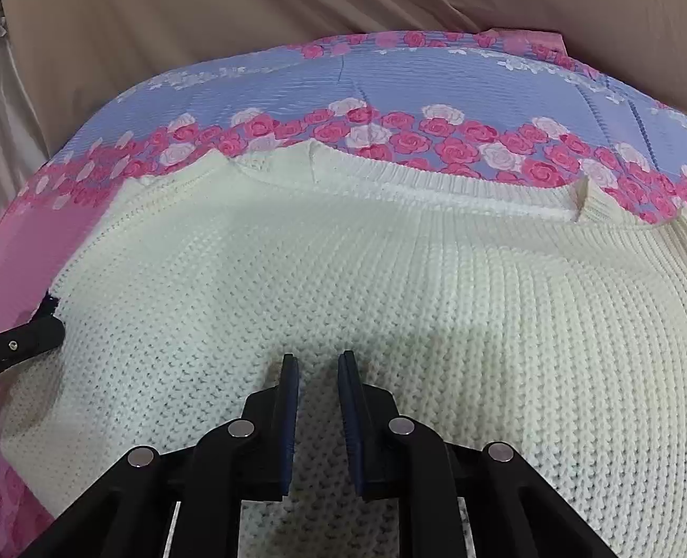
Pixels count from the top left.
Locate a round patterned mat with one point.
I'd need a view that shows the round patterned mat, and this one doesn't.
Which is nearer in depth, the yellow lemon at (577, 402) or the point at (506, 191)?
There isn't a yellow lemon in this view.
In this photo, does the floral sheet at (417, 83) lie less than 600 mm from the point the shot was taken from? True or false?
true
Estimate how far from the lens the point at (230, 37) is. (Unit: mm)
Around 434 mm.
